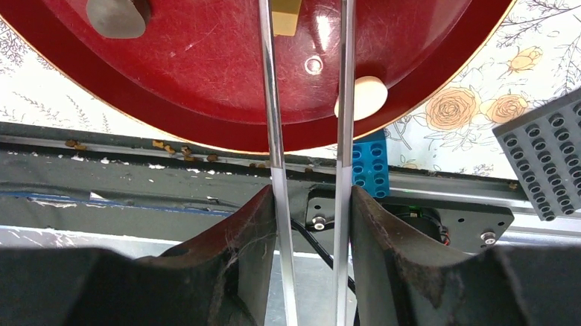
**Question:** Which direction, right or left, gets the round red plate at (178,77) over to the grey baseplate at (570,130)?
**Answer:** right

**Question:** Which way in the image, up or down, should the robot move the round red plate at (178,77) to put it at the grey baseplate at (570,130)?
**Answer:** down

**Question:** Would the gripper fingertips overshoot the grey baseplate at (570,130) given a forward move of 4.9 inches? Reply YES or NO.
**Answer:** YES

